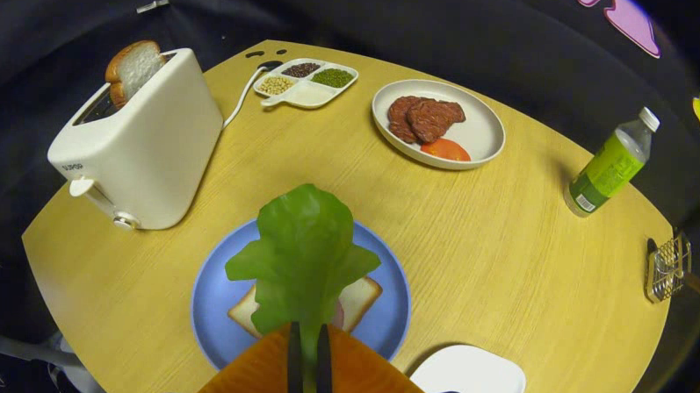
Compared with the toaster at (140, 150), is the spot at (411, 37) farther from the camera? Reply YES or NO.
YES
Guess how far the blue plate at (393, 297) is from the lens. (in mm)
about 242 mm
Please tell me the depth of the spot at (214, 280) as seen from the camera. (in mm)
about 243 mm
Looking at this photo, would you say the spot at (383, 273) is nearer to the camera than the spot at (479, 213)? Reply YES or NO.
YES
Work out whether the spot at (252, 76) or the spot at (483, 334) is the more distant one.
the spot at (252, 76)
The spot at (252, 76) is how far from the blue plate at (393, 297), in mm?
about 501 mm
